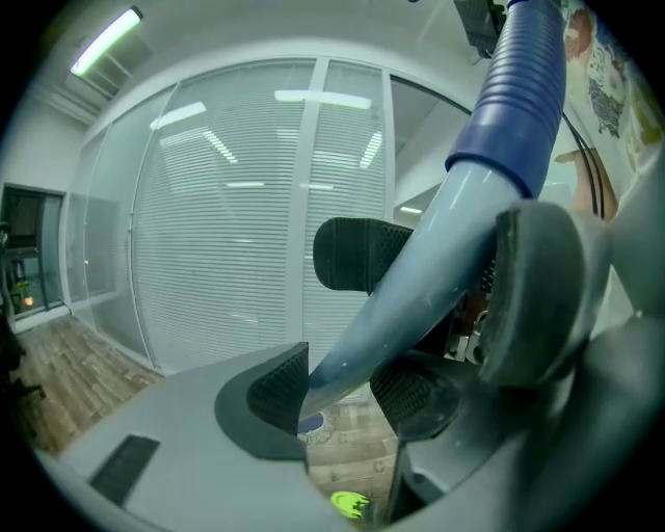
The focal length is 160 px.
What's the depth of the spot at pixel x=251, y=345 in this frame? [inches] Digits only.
31.0
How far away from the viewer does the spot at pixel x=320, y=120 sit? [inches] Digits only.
27.5
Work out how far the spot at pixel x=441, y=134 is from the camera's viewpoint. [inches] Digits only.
71.3
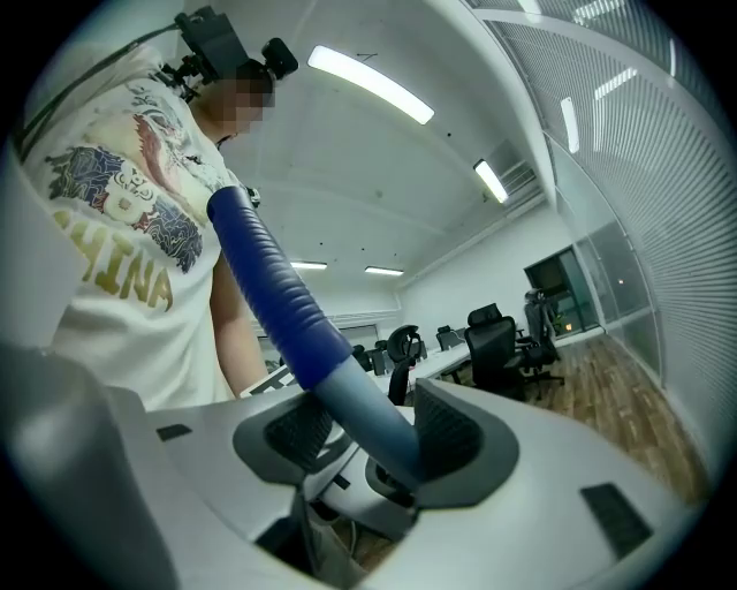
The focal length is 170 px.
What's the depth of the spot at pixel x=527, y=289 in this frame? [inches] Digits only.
119.5
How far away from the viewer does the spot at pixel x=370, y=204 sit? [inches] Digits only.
121.2
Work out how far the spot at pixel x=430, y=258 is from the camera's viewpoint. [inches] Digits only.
192.0
